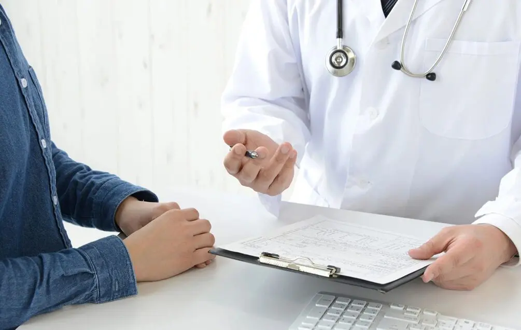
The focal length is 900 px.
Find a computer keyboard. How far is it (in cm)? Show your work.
Location: (377, 317)
Endpoints: (301, 312), (517, 329)
Size in the image = sqrt((517 - 301)^2 + (329 - 312)^2) = 217 px
Physical size ≈ 27.1 cm
Distance from the camera = focal length * physical size / size in the image = 900 * 27.1 / 217 = 112.4 cm
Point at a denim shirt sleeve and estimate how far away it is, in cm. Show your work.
Location: (91, 193)
Endpoints: (57, 176), (157, 201)
Size in the image = sqrt((157 - 57)^2 + (201 - 176)^2) = 103 px
Physical size ≈ 17.0 cm
Distance from the camera = focal length * physical size / size in the image = 900 * 17.0 / 103 = 148.5 cm
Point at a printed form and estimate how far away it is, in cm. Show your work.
Location: (341, 248)
Endpoints: (222, 247), (433, 259)
Size in the image = sqrt((433 - 222)^2 + (259 - 247)^2) = 211 px
Physical size ≈ 30.0 cm
Distance from the camera = focal length * physical size / size in the image = 900 * 30.0 / 211 = 128.0 cm
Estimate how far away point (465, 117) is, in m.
1.62
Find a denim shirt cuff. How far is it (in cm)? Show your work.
Location: (111, 269)
Endpoints: (101, 238), (121, 298)
Size in the image = sqrt((121 - 101)^2 + (298 - 238)^2) = 63 px
Physical size ≈ 8.3 cm
Distance from the camera = focal length * physical size / size in the image = 900 * 8.3 / 63 = 118.6 cm
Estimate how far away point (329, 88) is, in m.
1.74
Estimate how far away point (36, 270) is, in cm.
115.1
